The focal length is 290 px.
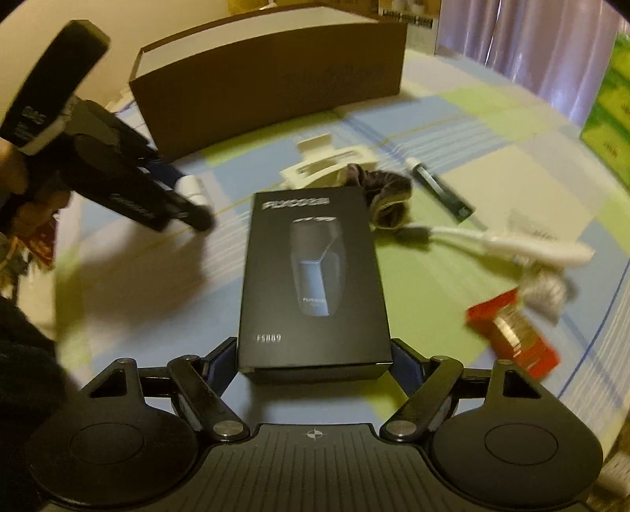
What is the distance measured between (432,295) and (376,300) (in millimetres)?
81

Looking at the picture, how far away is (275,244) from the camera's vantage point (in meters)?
0.14

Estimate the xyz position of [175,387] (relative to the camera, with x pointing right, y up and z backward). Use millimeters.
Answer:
(-40, -35, -75)

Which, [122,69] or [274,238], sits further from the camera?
[122,69]

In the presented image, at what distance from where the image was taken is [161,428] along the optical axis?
51 mm

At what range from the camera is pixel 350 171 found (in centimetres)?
20.9

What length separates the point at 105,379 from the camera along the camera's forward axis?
6.6 cm

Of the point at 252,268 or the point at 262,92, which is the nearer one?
the point at 252,268

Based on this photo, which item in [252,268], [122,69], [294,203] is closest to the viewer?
[252,268]

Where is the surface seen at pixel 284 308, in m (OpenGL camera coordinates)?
(-0.012, -0.018, -0.127)

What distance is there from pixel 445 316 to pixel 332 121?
0.25m

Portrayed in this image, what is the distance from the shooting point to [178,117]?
0.25 meters

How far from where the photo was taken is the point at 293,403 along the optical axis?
6.19 inches

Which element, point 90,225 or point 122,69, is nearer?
point 90,225

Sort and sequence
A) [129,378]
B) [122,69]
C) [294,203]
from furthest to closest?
1. [122,69]
2. [294,203]
3. [129,378]

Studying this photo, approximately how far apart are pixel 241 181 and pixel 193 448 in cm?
24.6

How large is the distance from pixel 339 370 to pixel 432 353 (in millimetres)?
81

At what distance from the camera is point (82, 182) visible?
0.11 m

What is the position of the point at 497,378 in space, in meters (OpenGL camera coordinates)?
(0.055, -0.032, -0.069)

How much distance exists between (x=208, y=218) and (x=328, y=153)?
113mm

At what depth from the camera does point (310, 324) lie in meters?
0.12

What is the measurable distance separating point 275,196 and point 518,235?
6.95 inches

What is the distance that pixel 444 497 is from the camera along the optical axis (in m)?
0.03
